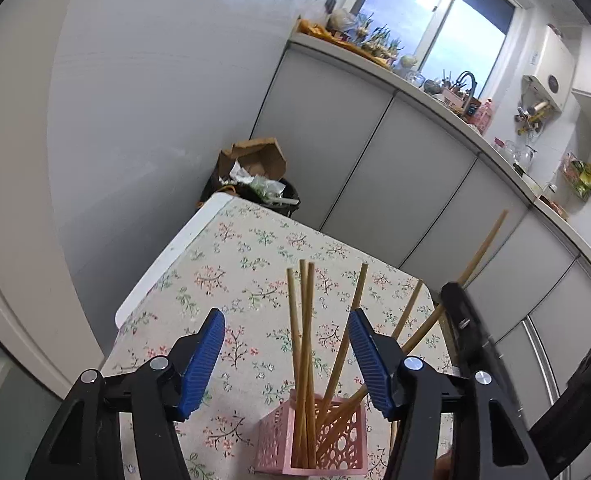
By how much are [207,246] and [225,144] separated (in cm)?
42.2

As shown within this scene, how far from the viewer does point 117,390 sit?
0.057 meters

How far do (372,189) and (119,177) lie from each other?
826mm

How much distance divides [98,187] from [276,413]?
1.175 ft

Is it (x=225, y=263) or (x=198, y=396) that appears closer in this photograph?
(x=198, y=396)

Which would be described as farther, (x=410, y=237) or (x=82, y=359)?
(x=410, y=237)

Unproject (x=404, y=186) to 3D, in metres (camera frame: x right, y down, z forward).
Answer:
(0.411, -0.206, 0.882)

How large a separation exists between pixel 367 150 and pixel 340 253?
48.3 centimetres

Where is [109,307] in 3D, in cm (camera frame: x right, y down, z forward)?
(-37.4, 13.1, 39.7)

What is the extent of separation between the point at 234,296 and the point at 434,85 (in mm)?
1487

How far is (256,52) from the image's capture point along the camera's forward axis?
1.709ft

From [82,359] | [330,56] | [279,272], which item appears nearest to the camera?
[82,359]

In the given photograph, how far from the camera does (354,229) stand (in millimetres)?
1019

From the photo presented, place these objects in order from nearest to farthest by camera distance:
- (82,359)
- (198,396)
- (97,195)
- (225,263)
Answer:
(198,396), (82,359), (97,195), (225,263)

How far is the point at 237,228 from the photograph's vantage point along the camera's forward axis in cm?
47.3

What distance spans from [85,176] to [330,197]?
2.739 feet

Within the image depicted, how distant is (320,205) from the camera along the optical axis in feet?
3.240

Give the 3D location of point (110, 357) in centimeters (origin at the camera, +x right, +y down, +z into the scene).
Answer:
(-21.4, 13.3, 21.2)

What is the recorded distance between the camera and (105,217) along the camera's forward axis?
312 mm

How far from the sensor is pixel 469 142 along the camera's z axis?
73.2cm

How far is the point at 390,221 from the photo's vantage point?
97.1 centimetres

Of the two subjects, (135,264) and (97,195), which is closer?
(97,195)

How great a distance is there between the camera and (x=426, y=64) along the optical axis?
1.109 meters
